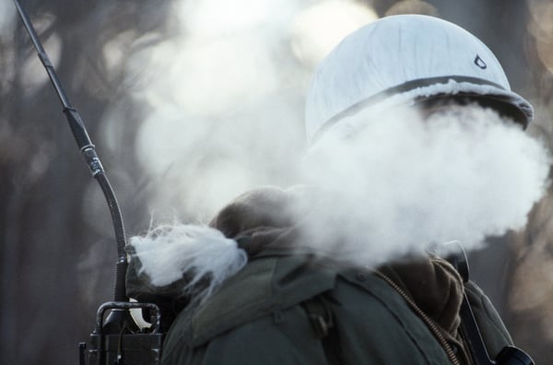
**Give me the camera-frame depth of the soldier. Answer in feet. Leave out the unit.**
4.4

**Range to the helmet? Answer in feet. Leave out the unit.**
4.9

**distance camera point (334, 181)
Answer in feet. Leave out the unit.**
4.9

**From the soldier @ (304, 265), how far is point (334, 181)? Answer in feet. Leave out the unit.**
0.6

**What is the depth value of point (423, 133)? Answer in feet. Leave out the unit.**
4.8

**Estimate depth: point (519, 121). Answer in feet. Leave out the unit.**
5.2

